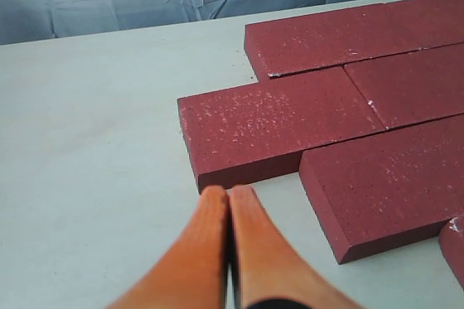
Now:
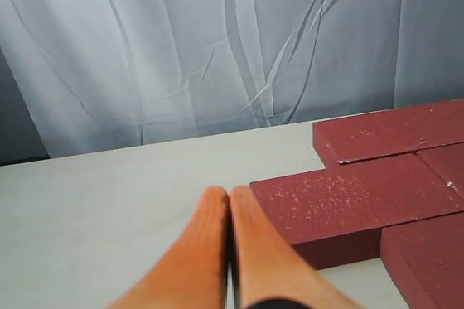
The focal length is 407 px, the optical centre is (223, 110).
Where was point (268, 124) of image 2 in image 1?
[198, 16]
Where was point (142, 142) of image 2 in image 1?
[53, 31]
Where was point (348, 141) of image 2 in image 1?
[279, 49]
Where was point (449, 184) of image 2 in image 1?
[369, 103]
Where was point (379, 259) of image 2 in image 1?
[297, 174]
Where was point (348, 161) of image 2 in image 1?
[278, 75]
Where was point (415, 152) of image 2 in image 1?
[343, 66]
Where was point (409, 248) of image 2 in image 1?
[326, 172]
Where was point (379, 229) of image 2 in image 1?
[301, 152]
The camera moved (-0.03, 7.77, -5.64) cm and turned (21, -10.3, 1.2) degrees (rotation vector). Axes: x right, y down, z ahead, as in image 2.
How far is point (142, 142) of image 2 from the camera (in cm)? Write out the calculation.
Match in image 1: (53, 31)
Lens distortion: small
Without the rotation = (53, 31) rotated by (-21, 10.3, -1.2) degrees = (135, 185)
Shift in y = 185 − 142 = 43 px
Pixels from centre = 185 − 110 = 75 px
Depth = (focal length × move down − pixels from centre × move ahead) ÷ shift = (407 × 7.77 − 75 × (-5.64)) ÷ 43 = (3162.39 − (-423)) ÷ 43 = 3585.39 ÷ 43 = 83.4 cm
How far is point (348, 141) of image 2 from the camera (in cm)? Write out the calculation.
Match in image 1: (279, 49)
Lens distortion: small
Without the rotation = (279, 49) rotated by (-21, 10.3, -1.2) degrees = (359, 199)
Shift in y = 199 − 141 = 58 px
Pixels from centre = 199 − 110 = 89 px
Depth = (focal length × move down − pixels from centre × move ahead) ÷ shift = (407 × 7.77 − 89 × (-5.64)) ÷ 58 = (3162.39 − (-501.96)) ÷ 58 = 3664.35 ÷ 58 = 63.2 cm
